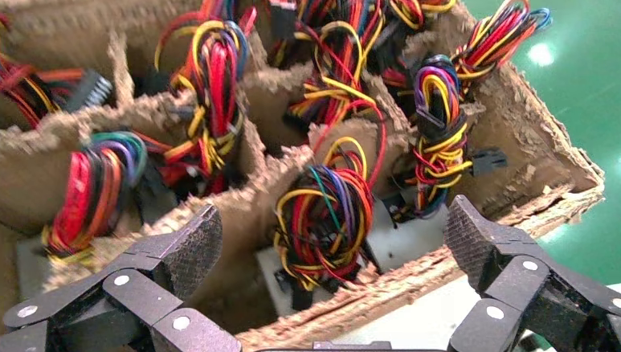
Q: How far do you reckon the power supply seen at (320,221) is from the spot at (241,152)?
(A) 13.4 cm
(B) 7.2 cm
(C) 25.2 cm
A: B
Q: Camera-to-spot at (241,152) range?
(A) 3.3 cm
(B) 6.4 cm
(C) 12.3 cm
(D) 24.0 cm
A: D
Q: In this picture, how far from the camera is the power supply seen at (320,221)?
(A) 13.7 cm
(B) 24.0 cm
A: B
Q: Estimate how far from the lens the spot at (180,96) is.
(A) 15.8 cm
(B) 23.1 cm
(C) 10.8 cm
A: B
Q: Can you tell how far the spot at (330,83) is from the camera?
(A) 44.3 cm
(B) 12.6 cm
(C) 23.6 cm
A: C
Q: Is the spot at (444,147) more than 30 cm from where the picture was taken?
(A) Yes
(B) No
A: B
Q: I'm checking: the spot at (435,127) further than 10 cm from the camera?
(A) Yes
(B) No
A: A
Q: How much distance separates the camera from the spot at (438,81)?
(A) 20.4 cm
(B) 9.8 cm
(C) 2.2 cm
(D) 4.7 cm
A: A
